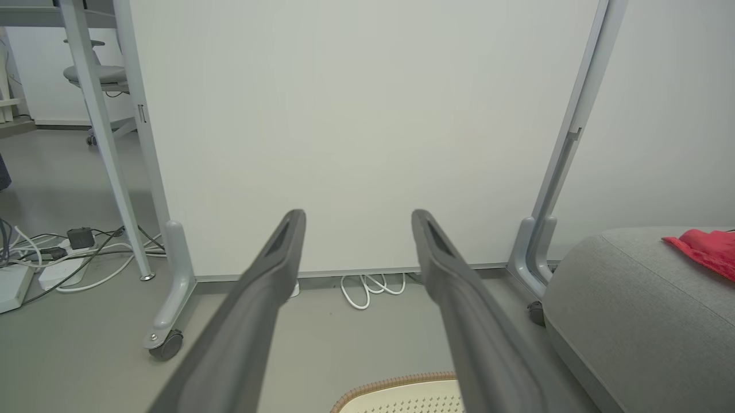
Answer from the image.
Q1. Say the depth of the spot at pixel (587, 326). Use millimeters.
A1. I'd say 515 mm.

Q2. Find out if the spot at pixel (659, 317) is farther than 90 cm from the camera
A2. No

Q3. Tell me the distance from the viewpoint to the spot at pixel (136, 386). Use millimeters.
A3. About 537 mm from the camera.

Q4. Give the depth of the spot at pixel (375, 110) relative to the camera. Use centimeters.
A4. Somewhere near 62.1 cm.

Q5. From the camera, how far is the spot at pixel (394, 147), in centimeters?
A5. 66.1 cm.

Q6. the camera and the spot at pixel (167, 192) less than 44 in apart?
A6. Yes

